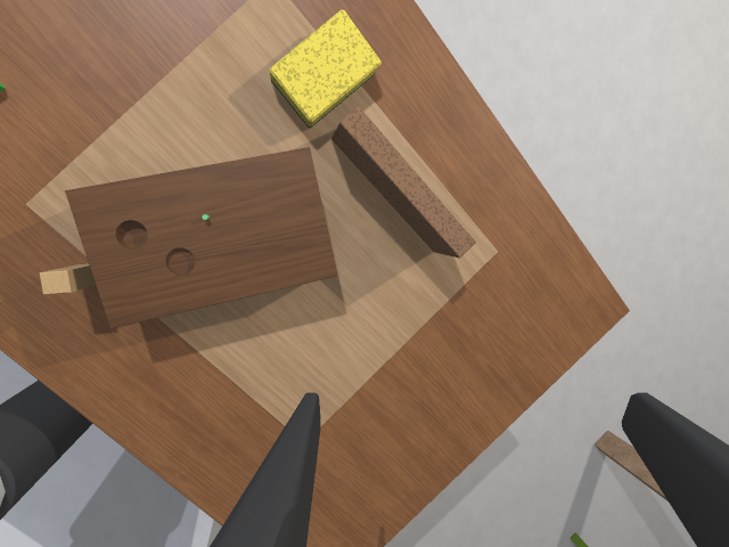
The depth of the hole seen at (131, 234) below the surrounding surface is 0.9 centimetres.
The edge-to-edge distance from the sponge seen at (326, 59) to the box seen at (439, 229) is 1.9 centimetres.
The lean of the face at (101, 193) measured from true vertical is 90°.
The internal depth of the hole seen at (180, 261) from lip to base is 0.4 centimetres.
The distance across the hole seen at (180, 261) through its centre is 2.3 centimetres.
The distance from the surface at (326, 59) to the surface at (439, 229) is 18.6 centimetres.
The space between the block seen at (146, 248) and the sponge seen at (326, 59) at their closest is 2.8 centimetres.
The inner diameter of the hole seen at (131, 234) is 2.4 centimetres.
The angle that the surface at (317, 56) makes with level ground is 0°.
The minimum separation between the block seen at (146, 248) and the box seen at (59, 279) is 1.8 centimetres.
